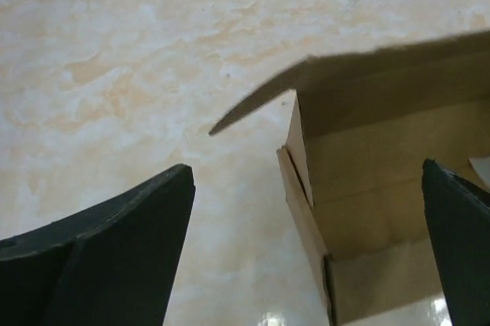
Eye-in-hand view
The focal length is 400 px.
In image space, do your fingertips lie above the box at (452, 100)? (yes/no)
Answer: No.
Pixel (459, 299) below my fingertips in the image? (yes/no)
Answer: Yes.
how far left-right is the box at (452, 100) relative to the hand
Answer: For the box at (452, 100): 0.094 metres to the right.
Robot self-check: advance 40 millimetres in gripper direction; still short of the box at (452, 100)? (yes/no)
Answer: Yes.
